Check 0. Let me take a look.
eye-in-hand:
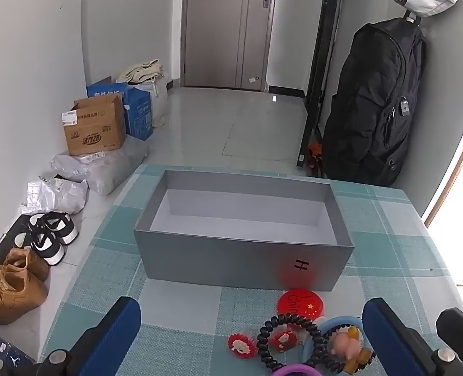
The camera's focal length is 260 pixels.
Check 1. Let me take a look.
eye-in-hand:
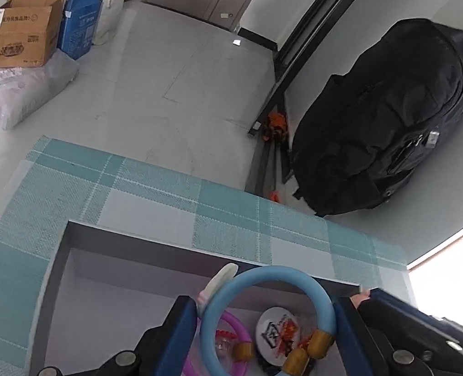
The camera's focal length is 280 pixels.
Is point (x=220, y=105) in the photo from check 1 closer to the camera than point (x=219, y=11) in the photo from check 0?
Yes.
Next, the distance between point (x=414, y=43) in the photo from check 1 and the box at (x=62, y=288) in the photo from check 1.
54.9cm.
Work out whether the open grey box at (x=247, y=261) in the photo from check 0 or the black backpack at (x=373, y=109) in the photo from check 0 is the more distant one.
The black backpack.
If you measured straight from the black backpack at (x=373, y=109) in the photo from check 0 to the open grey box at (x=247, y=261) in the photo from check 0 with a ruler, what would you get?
44.8cm.
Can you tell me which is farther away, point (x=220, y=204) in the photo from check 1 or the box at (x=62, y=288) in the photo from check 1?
Point (x=220, y=204) in the photo from check 1.
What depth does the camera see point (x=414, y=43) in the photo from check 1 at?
36.1cm.
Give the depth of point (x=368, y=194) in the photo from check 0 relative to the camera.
36.4cm.
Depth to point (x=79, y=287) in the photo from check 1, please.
14.7cm.
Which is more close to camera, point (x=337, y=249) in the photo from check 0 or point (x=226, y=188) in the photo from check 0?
Point (x=337, y=249) in the photo from check 0.
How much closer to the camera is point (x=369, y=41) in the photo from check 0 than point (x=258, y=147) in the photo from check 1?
62.6cm.
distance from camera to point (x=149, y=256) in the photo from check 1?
13.6cm.
